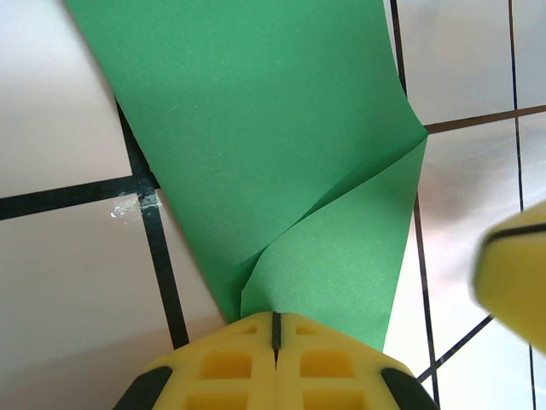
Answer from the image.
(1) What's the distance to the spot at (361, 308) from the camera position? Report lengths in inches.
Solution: 4.5 in
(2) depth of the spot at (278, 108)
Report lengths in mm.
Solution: 95 mm
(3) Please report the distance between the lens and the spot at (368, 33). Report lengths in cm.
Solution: 11.3 cm
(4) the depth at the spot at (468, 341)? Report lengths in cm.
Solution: 16.1 cm
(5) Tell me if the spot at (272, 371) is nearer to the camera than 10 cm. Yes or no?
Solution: Yes
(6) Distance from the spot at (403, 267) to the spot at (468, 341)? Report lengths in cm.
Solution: 6.8 cm
